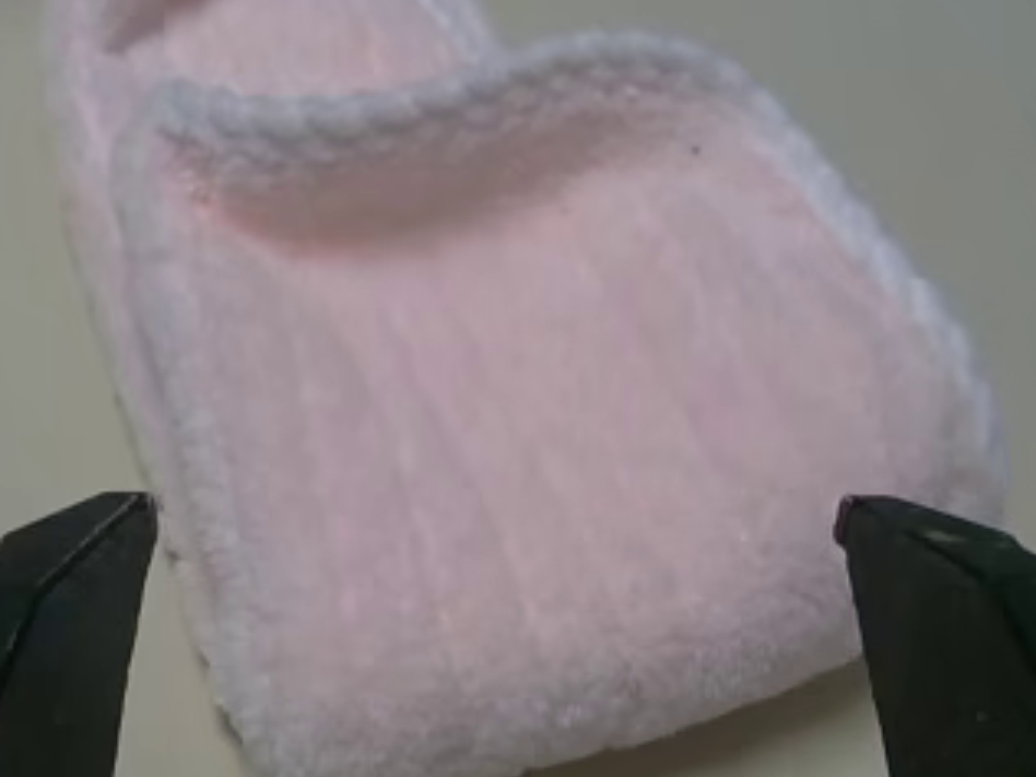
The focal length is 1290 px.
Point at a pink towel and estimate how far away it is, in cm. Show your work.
Position in the image: (516, 355)
Opposite edges: (92, 293), (756, 87)
Apparent size = √((756 - 92)² + (293 - 87)²) = 695 px
True size ≈ 12.4 cm
Distance = focal length · true size / apparent size = 1290 · 12.4 / 695 = 23.0 cm
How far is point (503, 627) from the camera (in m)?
0.185
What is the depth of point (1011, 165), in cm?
36.2
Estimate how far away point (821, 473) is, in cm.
19.8
